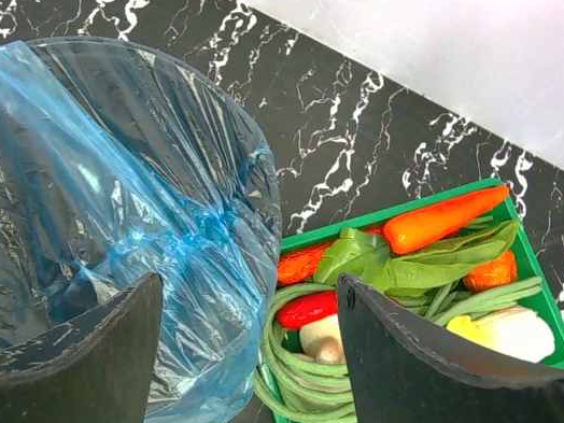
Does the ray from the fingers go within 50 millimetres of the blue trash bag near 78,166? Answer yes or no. No.
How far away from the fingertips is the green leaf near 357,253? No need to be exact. ~361 millimetres.
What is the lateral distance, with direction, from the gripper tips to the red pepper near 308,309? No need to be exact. Right by 60 millimetres.
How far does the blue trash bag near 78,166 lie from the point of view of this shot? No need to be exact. ~243 millimetres.
